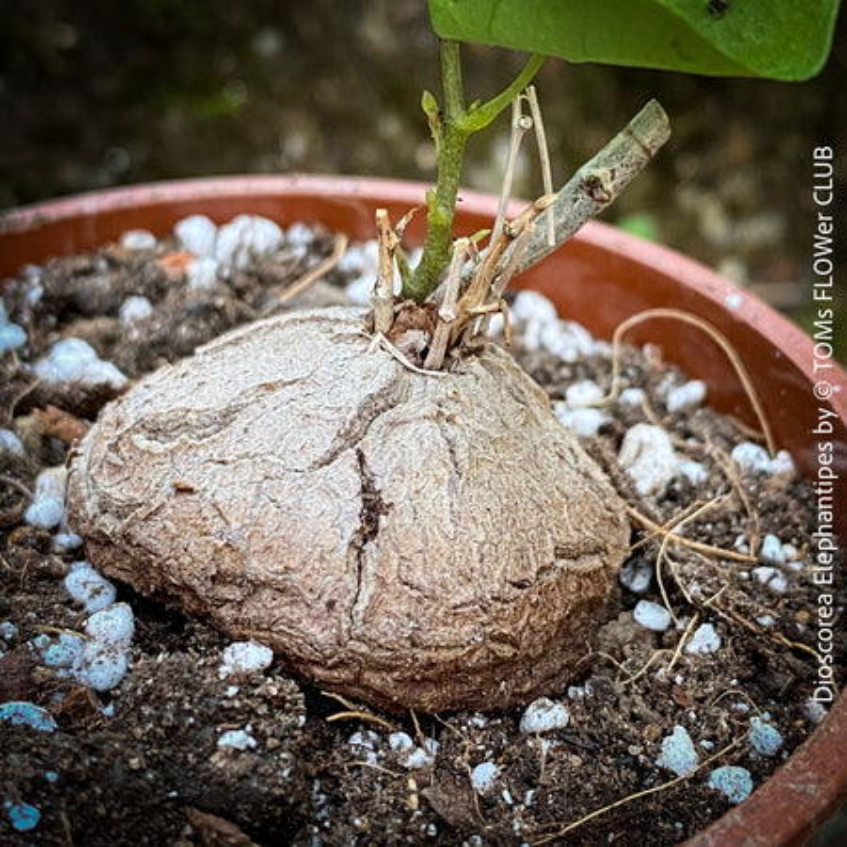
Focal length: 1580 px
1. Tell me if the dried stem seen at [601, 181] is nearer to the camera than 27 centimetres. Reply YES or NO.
YES
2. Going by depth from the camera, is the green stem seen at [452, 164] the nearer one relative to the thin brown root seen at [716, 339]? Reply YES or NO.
YES
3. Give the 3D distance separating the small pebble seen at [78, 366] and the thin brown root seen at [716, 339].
approx. 7.2 centimetres
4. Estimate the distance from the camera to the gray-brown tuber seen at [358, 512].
approx. 14.1 centimetres
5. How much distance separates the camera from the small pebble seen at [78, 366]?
approx. 17.6 centimetres
